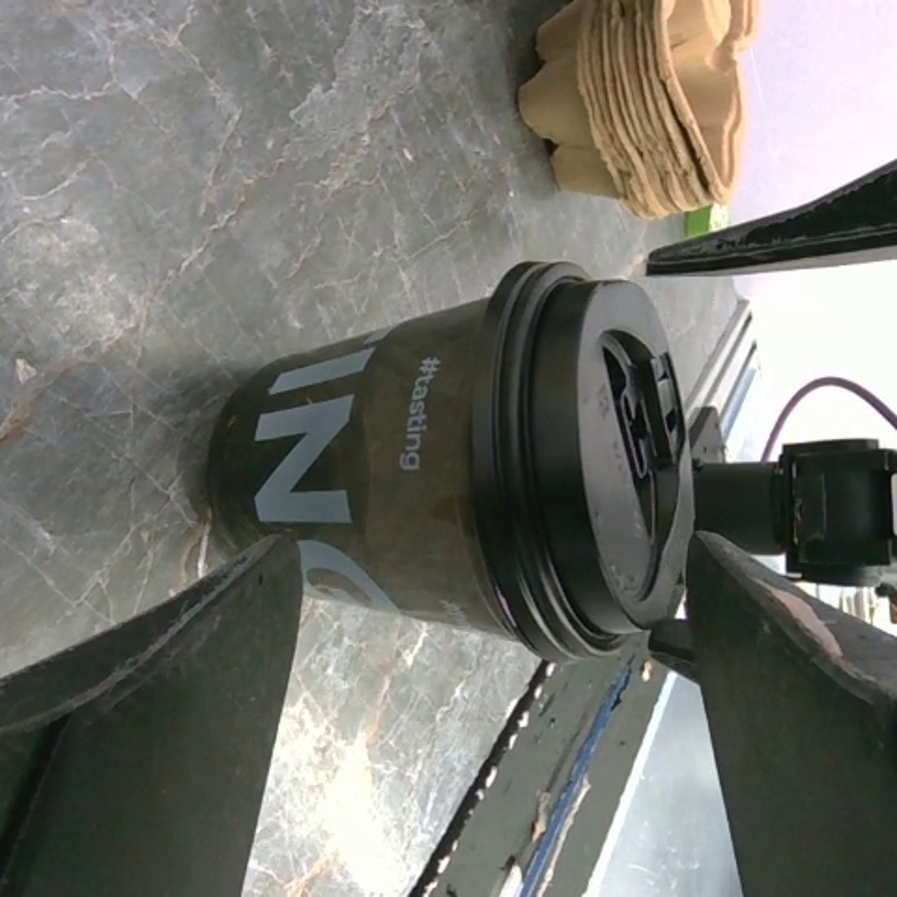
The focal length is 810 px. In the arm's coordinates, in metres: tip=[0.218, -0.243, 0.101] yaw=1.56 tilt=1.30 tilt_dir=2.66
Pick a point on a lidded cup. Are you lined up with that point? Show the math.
Lidded cup: pixel (387, 479)
Where the gripper would land, going straight down: (490, 551)
Offset right in the image: about 0.000 m
Offset up in the image: about 0.015 m
Image right, in the arm's axes = (cos(yaw), sin(yaw)) = (cos(1.56), sin(1.56)) = (0.011, 1.000)
Image up, in the arm's axes = (-sin(yaw), cos(yaw)) = (-1.000, 0.011)
Move = offset right * image right + offset up * image up = 0.000 * (0.011, 1.000) + 0.015 * (-1.000, 0.011) = (-0.015, 0.000) m
New position = tip + move = (0.218, -0.243) + (-0.015, 0.000) = (0.203, -0.243) m
Length of the move = sqrt((-0.015)^2 + 0.000^2) = 0.015 m
Lined up (within 0.02 m)? 0.015 < 0.02, so yes
